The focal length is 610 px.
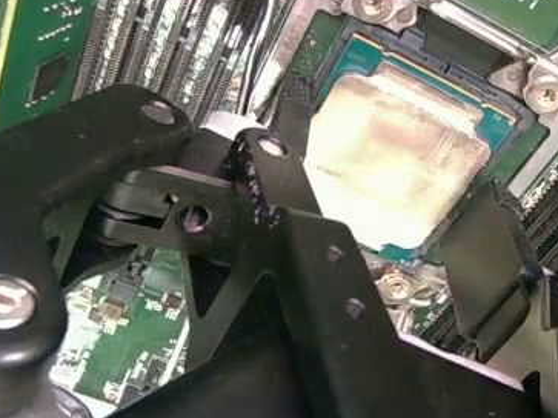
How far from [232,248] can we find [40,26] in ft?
0.19

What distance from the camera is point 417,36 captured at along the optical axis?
136 mm

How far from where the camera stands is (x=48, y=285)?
68 mm

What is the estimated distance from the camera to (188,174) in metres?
0.11

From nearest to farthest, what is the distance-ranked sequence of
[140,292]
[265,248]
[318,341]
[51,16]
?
[318,341] < [265,248] < [51,16] < [140,292]

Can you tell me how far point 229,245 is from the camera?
11.0cm

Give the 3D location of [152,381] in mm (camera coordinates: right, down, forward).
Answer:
(-44, 61, 223)

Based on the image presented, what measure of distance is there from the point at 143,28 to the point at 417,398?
10.8 cm

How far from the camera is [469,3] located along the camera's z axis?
0.13 meters

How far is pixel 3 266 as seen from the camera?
67mm

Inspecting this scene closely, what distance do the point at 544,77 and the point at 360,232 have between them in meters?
0.06

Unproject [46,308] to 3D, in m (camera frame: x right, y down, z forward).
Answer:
(-0.023, 0.010, 0.065)

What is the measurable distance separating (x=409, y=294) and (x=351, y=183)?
45mm

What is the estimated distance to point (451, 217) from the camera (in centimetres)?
15.9

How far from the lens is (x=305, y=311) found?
0.248 ft

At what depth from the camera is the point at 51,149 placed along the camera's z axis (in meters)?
0.09

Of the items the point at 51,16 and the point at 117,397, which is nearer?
the point at 51,16

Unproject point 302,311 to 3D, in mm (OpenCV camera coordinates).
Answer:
(3, 13, 76)

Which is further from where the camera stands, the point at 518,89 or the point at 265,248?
the point at 518,89

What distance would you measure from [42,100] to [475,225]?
0.337 feet

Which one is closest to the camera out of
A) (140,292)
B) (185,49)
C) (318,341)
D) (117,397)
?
(318,341)

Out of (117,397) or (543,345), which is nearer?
(543,345)

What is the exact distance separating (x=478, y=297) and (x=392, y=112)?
0.155ft
